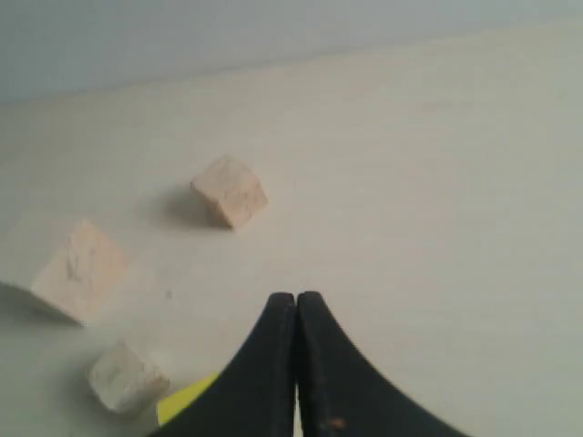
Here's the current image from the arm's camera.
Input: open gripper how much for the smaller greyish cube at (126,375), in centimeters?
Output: Approximately 5.2 cm.
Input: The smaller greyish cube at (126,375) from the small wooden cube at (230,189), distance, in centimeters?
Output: It comes to 17.7 cm.
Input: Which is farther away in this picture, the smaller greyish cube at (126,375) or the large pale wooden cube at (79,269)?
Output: The large pale wooden cube, it's more distant.
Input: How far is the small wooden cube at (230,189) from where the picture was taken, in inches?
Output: The small wooden cube at (230,189) sits about 16.6 in away.
